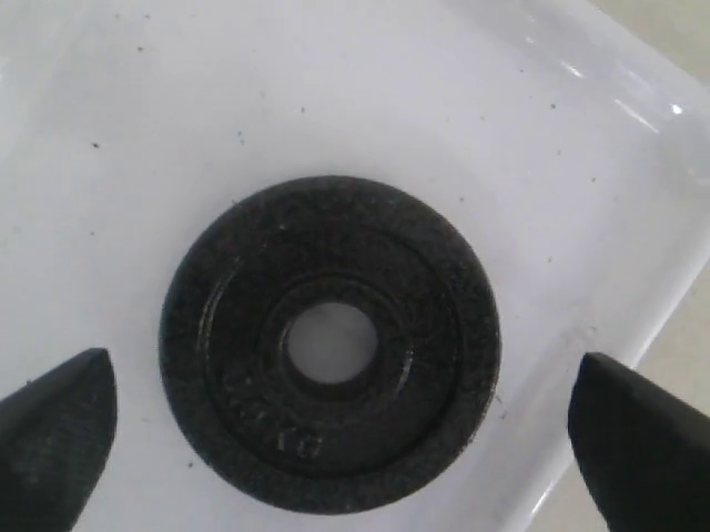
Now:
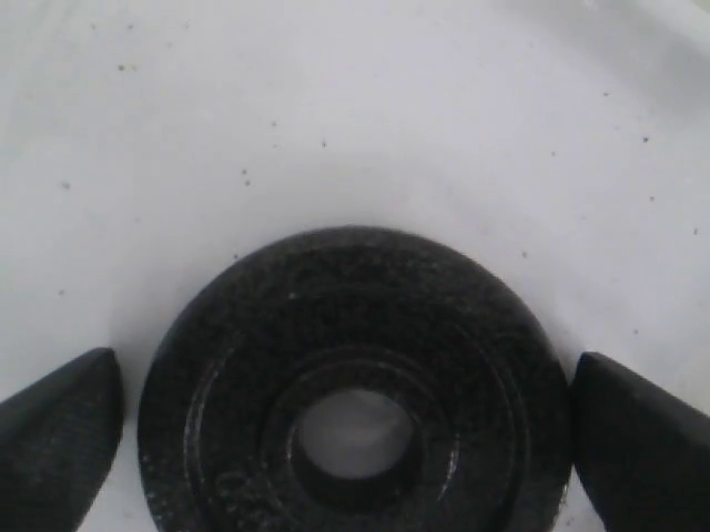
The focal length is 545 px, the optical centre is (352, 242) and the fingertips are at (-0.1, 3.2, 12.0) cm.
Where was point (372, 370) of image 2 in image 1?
[344, 286]
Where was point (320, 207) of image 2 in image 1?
[301, 162]
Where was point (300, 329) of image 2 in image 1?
[287, 256]
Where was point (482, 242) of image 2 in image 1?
[429, 189]
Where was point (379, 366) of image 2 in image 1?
[350, 283]
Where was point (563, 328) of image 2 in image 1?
[491, 257]
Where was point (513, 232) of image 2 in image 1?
[452, 182]
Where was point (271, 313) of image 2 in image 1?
[265, 242]
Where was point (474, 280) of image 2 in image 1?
[422, 214]
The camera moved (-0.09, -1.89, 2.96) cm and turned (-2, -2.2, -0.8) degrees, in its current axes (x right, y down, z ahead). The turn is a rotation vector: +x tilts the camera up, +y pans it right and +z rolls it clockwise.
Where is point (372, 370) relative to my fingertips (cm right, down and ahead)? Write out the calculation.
In image 1: (344, 286)
Lens distortion: small
With the camera's turn undone = (344, 286) rotated by (2, 2.2, 0.8) degrees = (364, 267)
Shift in y = 267 − 370 = -103 px
Pixels from centre = 267 − 242 = 25 px
Depth = (focal length × move down − pixels from centre × move ahead) ÷ shift = (545 × (-1.89) − 25 × 2.96) ÷ (-103) = (-1030.05 − 74) ÷ (-103) = -1104.05 ÷ (-103) = 10.7 cm
Right of the camera = (x − centre x) × depth ÷ focal length = (372 − 352) × 10.7 ÷ 545 = 0.4 cm
Down from the camera = (y − centre y) × depth ÷ focal length = (370 − 242) × 10.7 ÷ 545 = 2.5 cm
From the fingertips = (right, down, depth) − fingertips = (0.4, 2.5, 10.7) − (-0.1, 3.2, 12.0) = (0.5, -0.7, -1.3) cm
Would the fingertips close on that exact spot? maybe
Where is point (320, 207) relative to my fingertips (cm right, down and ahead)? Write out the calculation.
In image 1: (301, 162)
Lens distortion: small
With the camera's turn undone = (301, 162) rotated by (2, 2.2, 0.8) degrees = (323, 142)
Shift in y = 142 − 207 = -65 px
Pixels from centre = 142 − 242 = -100 px
Depth = (focal length × move down − pixels from centre × move ahead) ÷ shift = (545 × (-1.89) − (-100) × 2.96) ÷ (-65) = (-1030.05 − (-296)) ÷ (-65) = -734.05 ÷ (-65) = 11.3 cm
Right of the camera = (x − centre x) × depth ÷ focal length = (320 − 352) × 11.3 ÷ 545 = -0.7 cm
Down from the camera = (y − centre y) × depth ÷ focal length = (207 − 242) × 11.3 ÷ 545 = -0.7 cm
From the fingertips = (right, down, depth) − fingertips = (-0.7, -0.7, 11.3) − (-0.1, 3.2, 12.0) = (-0.6, -3.9, -0.7) cm
Would the fingertips close on that exact spot? no
